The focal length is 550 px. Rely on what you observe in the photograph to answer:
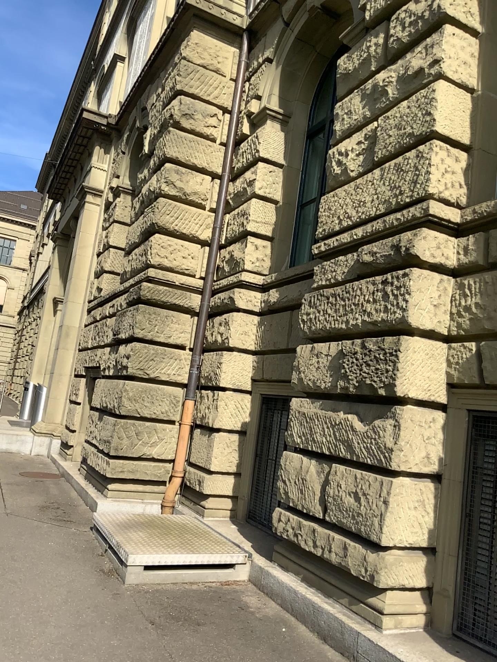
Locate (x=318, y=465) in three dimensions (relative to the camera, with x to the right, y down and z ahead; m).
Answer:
(0.59, 1.19, 4.61)

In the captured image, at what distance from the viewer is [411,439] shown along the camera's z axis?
3.92m

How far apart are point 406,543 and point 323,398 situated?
53.0 inches

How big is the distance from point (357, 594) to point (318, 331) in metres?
2.14

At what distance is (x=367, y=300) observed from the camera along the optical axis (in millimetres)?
4422

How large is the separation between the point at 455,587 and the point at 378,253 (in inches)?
100

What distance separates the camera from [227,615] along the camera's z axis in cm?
424

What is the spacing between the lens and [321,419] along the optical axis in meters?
4.68

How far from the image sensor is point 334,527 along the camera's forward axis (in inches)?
169

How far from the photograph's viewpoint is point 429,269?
408 cm

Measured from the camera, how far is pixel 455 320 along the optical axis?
13.4 feet

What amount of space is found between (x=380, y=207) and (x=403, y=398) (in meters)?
1.69

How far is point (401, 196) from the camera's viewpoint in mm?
4461

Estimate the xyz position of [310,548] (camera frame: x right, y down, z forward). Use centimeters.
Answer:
(51, 183, 449)

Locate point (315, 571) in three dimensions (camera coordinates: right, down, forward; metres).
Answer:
(0.55, 1.99, 4.43)

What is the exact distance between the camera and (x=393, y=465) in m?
3.94
